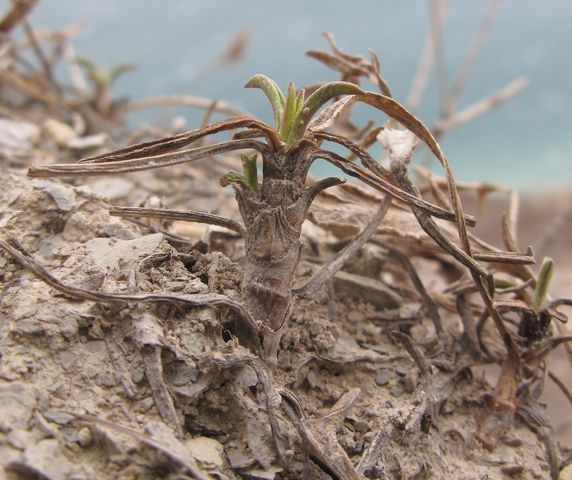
The small stone seen at (122, 250) and the dry grass blade seen at (141, 162) are 25mm apart.
At full length, the dry grass blade seen at (141, 162) measures close to 46mm.
Measured end to end, the small stone seen at (122, 250) is approximately 16mm.
